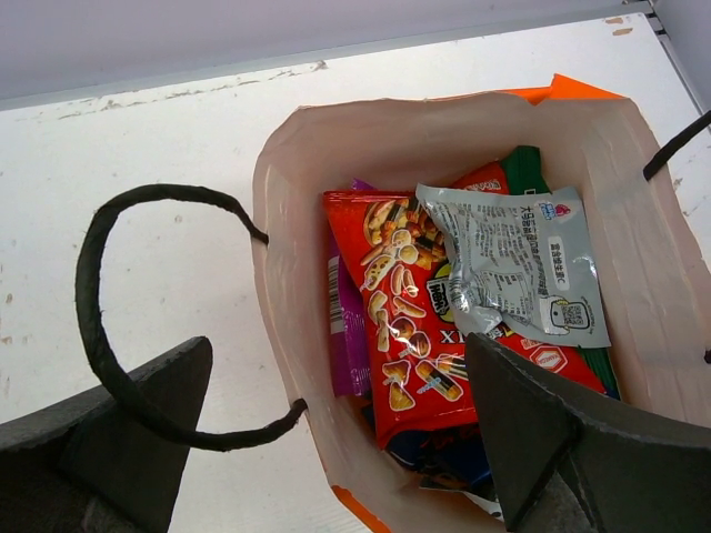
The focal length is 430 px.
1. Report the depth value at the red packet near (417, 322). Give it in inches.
Somewhere near 8.4 in.
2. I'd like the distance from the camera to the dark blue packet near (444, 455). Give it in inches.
The depth is 8.8 in.
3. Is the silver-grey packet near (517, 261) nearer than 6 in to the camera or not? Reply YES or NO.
NO
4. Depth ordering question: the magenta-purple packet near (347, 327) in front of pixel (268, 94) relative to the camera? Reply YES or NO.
YES
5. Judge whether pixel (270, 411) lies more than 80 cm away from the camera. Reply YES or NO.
NO
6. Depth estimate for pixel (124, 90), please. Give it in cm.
The camera is 46.5 cm from pixel (124, 90).
